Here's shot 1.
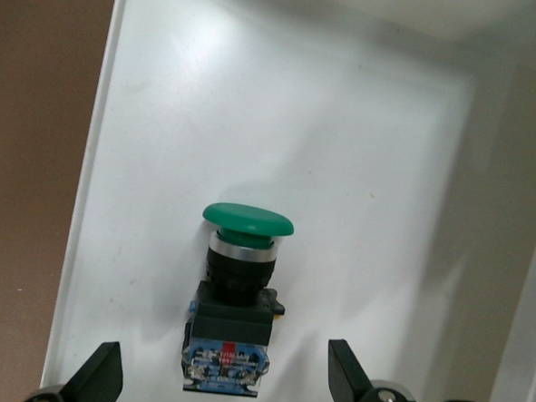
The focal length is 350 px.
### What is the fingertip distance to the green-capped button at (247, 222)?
~6.5 cm

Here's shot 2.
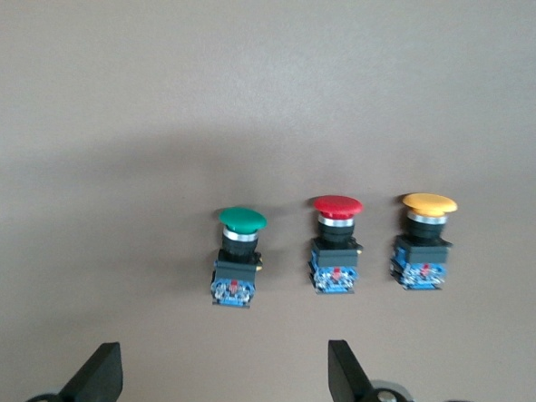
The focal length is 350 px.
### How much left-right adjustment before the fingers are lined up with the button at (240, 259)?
Right 0.6 cm

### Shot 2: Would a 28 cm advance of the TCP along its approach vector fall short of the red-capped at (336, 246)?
No

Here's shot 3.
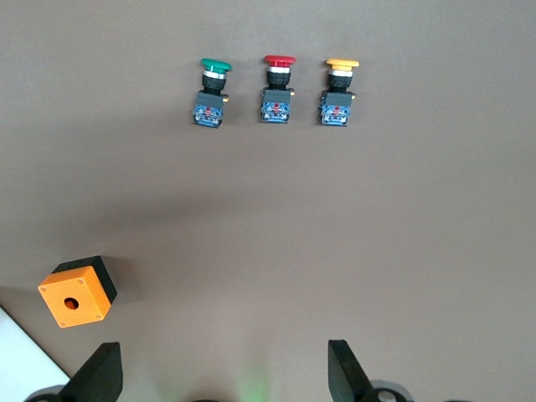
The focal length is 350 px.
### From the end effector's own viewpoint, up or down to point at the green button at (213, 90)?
Up

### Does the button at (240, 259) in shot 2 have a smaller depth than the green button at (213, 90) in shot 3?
Yes

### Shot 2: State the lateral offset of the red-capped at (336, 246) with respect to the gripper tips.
Right 8.3 cm

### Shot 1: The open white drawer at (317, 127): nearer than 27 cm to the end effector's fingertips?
Yes

